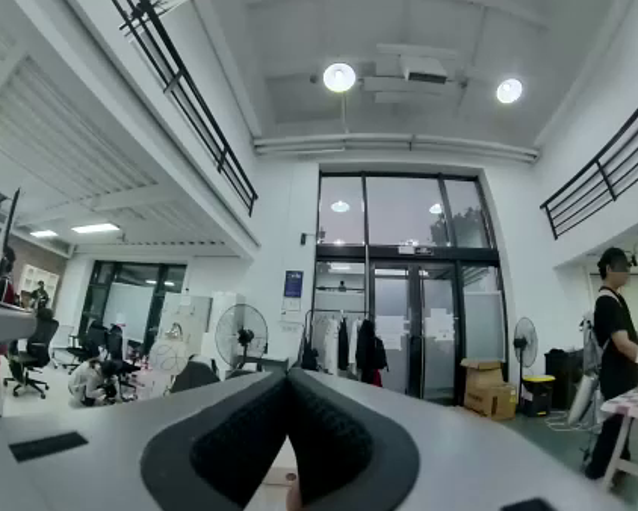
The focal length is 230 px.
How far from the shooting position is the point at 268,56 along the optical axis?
3.34 meters

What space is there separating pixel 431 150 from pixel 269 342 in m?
4.88

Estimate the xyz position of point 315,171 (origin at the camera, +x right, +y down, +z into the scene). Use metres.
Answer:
(-0.056, -1.723, 4.534)

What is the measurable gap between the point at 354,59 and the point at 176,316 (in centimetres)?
549.4

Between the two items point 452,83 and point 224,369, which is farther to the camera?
point 452,83

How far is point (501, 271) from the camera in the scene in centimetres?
382.5

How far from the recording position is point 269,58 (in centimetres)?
337.2

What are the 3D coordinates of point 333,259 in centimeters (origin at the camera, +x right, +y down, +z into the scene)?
(26.3, 6.8, 413.4)

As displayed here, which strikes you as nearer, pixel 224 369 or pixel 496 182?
pixel 224 369

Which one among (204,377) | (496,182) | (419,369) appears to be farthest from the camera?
(496,182)

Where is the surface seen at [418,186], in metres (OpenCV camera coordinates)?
(2.123, -1.451, 4.637)

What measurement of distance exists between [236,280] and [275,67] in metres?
4.11

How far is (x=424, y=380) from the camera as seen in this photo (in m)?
3.36

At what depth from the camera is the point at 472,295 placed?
3.79m

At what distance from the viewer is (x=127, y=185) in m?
2.19

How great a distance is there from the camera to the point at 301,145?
4333mm

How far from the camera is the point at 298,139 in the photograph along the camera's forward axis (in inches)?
165.67

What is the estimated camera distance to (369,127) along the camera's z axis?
4617 mm

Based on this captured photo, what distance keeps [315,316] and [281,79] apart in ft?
14.93

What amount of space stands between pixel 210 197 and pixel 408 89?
3835 millimetres

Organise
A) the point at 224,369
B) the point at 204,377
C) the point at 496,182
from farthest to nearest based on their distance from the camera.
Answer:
the point at 496,182
the point at 224,369
the point at 204,377

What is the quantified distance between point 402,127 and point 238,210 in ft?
13.01

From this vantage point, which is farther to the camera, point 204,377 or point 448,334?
point 448,334
